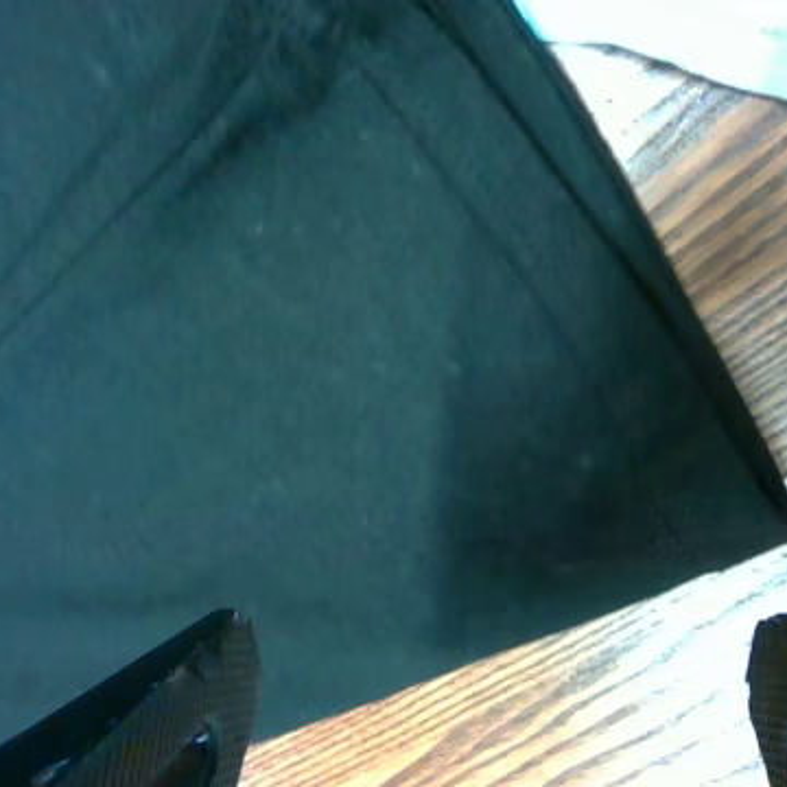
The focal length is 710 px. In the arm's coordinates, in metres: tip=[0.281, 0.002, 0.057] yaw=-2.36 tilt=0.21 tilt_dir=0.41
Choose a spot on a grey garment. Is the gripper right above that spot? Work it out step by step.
Grey garment: at (261, 357)
Going straight down, the gripper lands at: (561, 446)
Error right in the image ≈ -0.070 m
Error up in the image ≈ 0.016 m
Image right, in the arm's axes = (cos(yaw), sin(yaw)) = (cos(-2.36), sin(-2.36)) = (-0.710, -0.704)
Image up, in the arm's axes = (-sin(yaw), cos(yaw)) = (0.704, -0.710)
Move = error right × image right + error up × image up = -0.070 × (-0.710, -0.704) + 0.016 × (0.704, -0.710) = (0.061, 0.038) m
New position = tip + move = (0.281, 0.002) + (0.061, 0.038) = (0.342, 0.040) m
Distance to move = √(0.061² + 0.038²) = 0.072 m
Lined up (within 0.02 m)? 0.072 ≥ 0.02, so no
